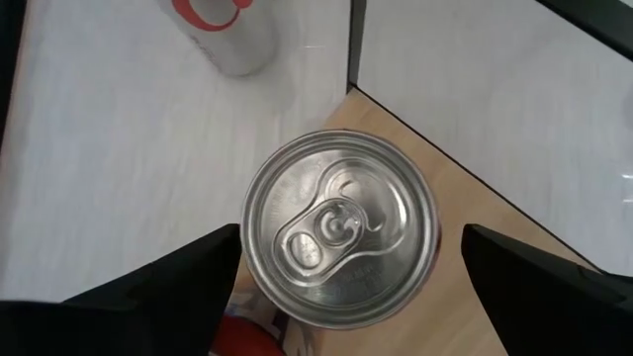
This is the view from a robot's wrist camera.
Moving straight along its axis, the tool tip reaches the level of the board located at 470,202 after 8cm.
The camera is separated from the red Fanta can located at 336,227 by 9cm.
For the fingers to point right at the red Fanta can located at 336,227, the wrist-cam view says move up.
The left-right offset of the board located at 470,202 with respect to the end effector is 8cm right.
